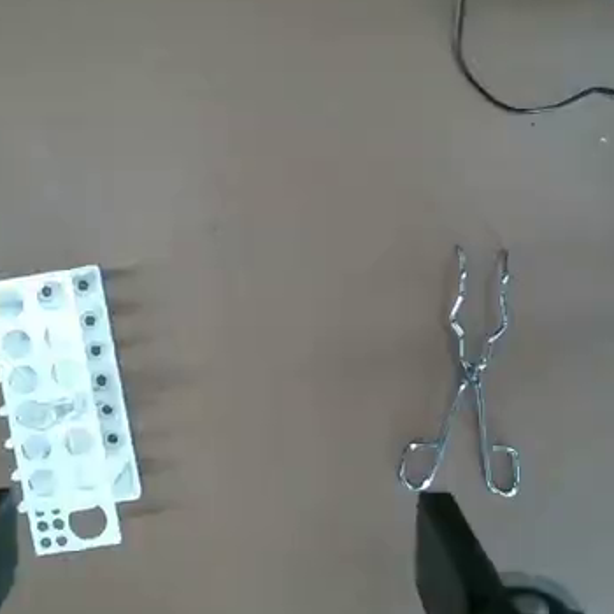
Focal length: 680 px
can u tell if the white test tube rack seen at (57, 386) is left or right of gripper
Left.
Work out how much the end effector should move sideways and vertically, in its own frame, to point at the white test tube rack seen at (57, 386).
Left: 6.2 inches, then down: 3.2 inches.
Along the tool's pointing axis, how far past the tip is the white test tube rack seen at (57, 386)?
14.6 inches.
